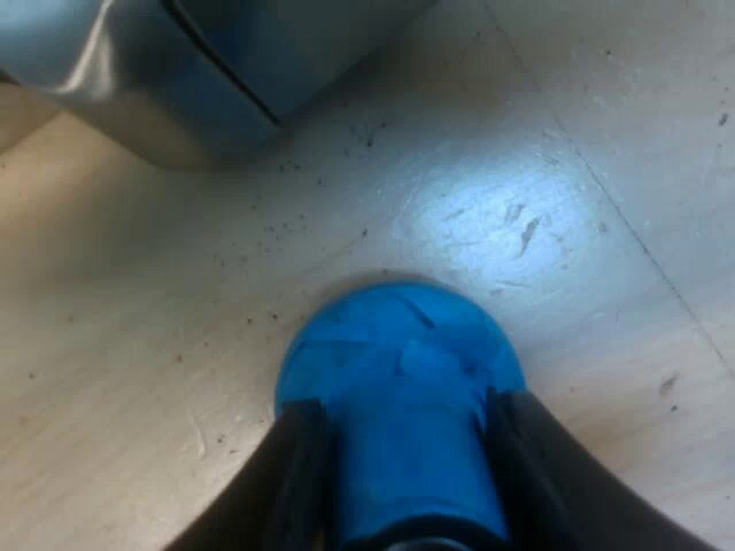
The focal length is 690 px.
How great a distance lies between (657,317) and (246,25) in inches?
4.04

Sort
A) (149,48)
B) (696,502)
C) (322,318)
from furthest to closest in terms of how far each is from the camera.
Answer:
(696,502) > (322,318) > (149,48)

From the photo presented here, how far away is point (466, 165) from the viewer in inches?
5.47

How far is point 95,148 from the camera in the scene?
13.5cm

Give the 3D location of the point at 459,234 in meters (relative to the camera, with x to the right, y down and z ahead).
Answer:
(0.017, -0.012, 0.141)

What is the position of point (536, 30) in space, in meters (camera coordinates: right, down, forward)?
(0.031, -0.051, 0.135)

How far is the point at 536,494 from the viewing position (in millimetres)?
83

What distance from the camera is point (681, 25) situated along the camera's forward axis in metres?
0.136

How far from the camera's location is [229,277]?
5.53 inches

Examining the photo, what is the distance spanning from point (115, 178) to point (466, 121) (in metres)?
0.069

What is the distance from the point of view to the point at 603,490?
84mm

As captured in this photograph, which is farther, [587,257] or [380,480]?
[587,257]

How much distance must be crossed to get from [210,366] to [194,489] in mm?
27

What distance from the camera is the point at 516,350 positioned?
14.6cm

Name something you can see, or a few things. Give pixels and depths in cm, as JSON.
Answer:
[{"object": "espresso machine", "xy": [172, 69], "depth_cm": 8.9}, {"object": "blue tamper", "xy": [396, 356], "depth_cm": 11.6}, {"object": "table", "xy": [138, 344], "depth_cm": 14.2}]

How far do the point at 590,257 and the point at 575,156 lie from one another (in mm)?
21

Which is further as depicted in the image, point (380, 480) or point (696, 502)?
point (696, 502)

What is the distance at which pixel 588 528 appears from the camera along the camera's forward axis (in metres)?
0.075
